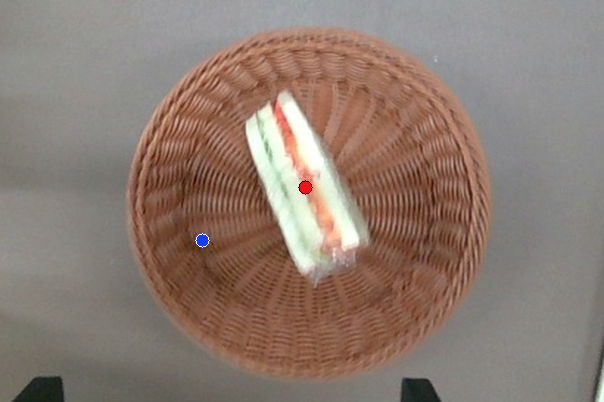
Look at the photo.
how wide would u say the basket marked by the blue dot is 11.5 in
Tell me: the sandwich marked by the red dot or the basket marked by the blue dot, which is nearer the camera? the sandwich
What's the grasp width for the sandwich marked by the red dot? 2.2 in
